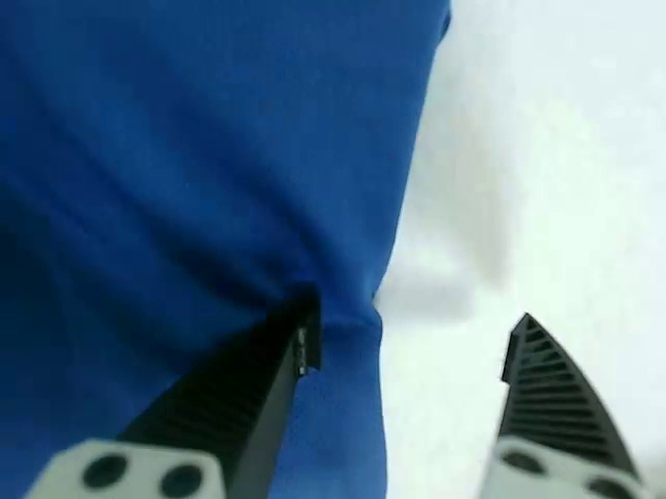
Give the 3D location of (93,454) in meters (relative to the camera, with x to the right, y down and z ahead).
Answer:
(-0.039, 0.032, 0.074)

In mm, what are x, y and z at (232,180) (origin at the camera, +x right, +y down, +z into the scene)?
(-27, -17, 116)

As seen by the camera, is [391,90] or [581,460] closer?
[581,460]

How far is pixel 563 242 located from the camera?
128 mm

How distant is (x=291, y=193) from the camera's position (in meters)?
0.116

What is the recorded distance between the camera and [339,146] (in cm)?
11.4

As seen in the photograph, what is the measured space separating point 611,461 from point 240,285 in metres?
0.090

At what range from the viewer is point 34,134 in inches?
4.24

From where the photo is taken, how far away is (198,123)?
110mm

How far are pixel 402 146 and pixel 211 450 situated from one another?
78mm

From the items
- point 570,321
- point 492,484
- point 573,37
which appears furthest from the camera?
point 570,321

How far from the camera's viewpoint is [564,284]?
132 millimetres

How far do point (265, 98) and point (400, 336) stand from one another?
74 millimetres

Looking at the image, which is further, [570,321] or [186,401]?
[570,321]

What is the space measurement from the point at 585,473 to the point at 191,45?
0.110 meters

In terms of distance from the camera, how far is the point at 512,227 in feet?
0.414

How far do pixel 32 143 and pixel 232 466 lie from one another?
8.6 cm

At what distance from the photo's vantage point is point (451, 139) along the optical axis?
0.388 ft

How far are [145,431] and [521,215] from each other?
10.2cm

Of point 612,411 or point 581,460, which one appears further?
point 612,411

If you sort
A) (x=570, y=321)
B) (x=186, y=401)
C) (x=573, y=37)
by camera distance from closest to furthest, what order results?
(x=186, y=401) < (x=573, y=37) < (x=570, y=321)

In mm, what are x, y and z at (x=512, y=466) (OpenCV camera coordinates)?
(27, 34, 74)

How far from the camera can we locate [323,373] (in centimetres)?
13.3
